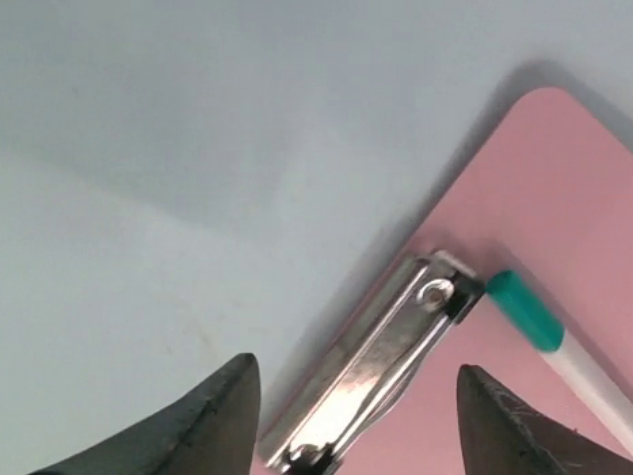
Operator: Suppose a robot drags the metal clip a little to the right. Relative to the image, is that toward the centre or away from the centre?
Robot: away from the centre
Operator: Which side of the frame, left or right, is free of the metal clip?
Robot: left
